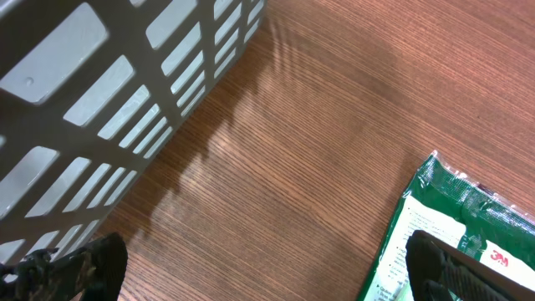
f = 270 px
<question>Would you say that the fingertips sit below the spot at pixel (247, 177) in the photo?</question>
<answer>yep</answer>
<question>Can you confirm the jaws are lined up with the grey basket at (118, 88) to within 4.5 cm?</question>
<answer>nope</answer>
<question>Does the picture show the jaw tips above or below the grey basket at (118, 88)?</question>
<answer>below</answer>
